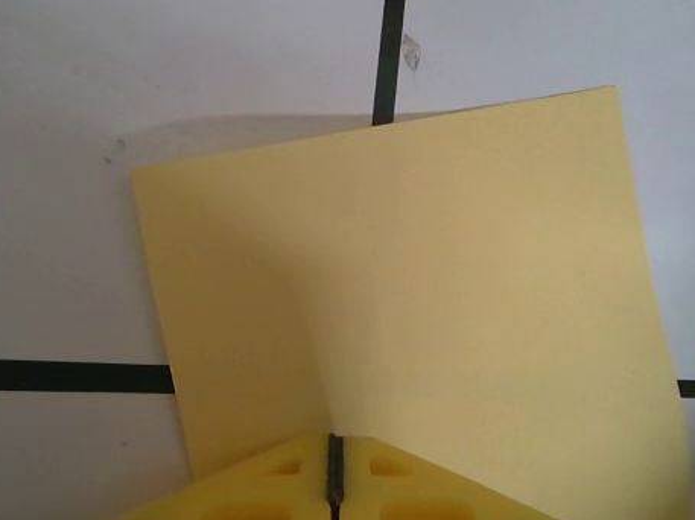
Is it the case that the point at (x=146, y=418) is closer to the camera than the point at (x=516, y=2)? Answer yes or no. Answer: yes
Which is further off, the point at (x=426, y=294) or the point at (x=653, y=149)? Answer in a sentence. Answer: Given the point at (x=426, y=294) and the point at (x=653, y=149), the farther one from the lens is the point at (x=653, y=149).
What's the range from the camera to the point at (x=323, y=393)? Answer in a sentence. Answer: The image puts the point at (x=323, y=393) at a depth of 0.096 m.
